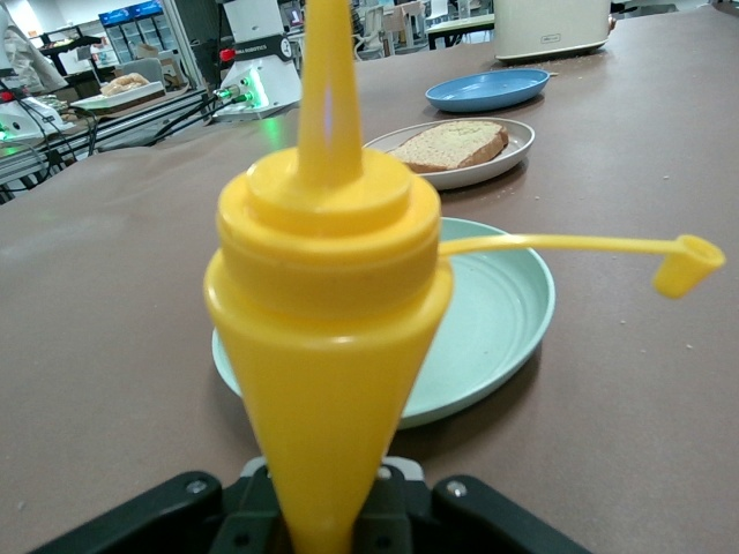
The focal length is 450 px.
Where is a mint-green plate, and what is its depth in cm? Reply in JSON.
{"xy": [501, 308], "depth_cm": 26.1}
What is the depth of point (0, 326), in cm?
37.5
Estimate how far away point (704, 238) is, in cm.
30.0
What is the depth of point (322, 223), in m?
0.064
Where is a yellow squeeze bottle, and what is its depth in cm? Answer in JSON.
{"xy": [329, 279], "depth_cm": 6.3}
